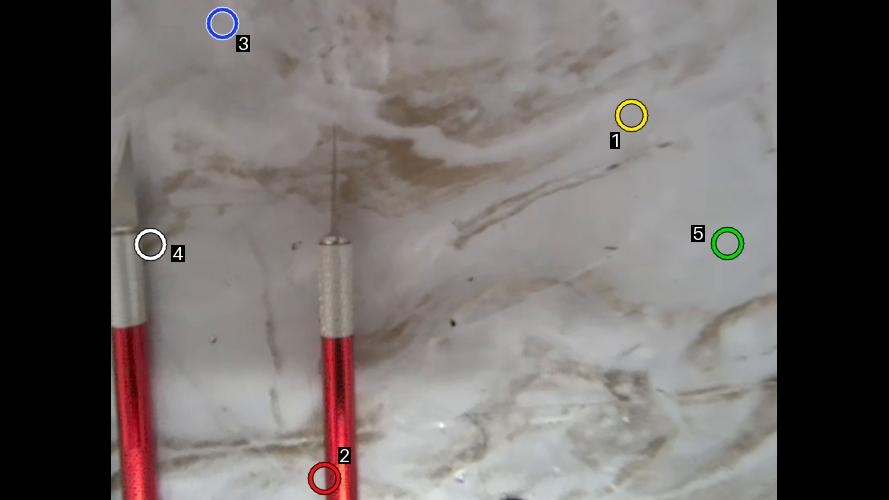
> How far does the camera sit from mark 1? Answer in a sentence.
In this image, the depth of mark 1 is roughly 5.1 in.
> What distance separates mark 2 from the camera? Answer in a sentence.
The distance from the camera to mark 2 is 5.2 in.
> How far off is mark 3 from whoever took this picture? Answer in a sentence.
The depth of mark 3 is 4.6 in.
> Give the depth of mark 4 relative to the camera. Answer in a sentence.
The distance from the camera to mark 4 is 4.8 in.
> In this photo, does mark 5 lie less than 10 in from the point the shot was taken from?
Yep.
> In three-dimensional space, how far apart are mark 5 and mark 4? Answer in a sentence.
The direct distance between mark 5 and mark 4 works out to 5.3 in.
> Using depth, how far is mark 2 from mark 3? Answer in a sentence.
The straight-line distance between mark 2 and mark 3 is 4.0 in.
